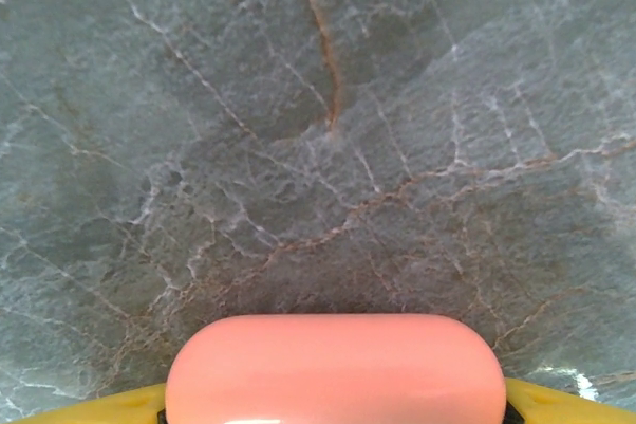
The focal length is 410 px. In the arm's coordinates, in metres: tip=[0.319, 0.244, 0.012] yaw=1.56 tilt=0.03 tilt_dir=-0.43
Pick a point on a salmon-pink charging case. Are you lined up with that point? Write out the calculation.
Salmon-pink charging case: pixel (367, 404)
Where the gripper would land: (338, 395)
Error right in the image ≈ 0.005 m
Error up in the image ≈ 0.018 m (as if seen from straight overhead; perspective puts the point's pixel below the landing spot)
Image right, in the arm's axes = (cos(yaw), sin(yaw)) = (cos(1.56), sin(1.56)) = (0.011, 1.000)
Image up, in the arm's axes = (-sin(yaw), cos(yaw)) = (-1.000, 0.011)
Move = error right × image right + error up × image up = 0.005 × (0.011, 1.000) + 0.018 × (-1.000, 0.011) = (-0.018, 0.005) m
New position = tip + move = (0.319, 0.244) + (-0.018, 0.005) = (0.301, 0.249) m
Length of the move = √((-0.018)² + 0.005²) = 0.019 m
Lined up (within 0.02 m)? 0.019 < 0.02, so yes
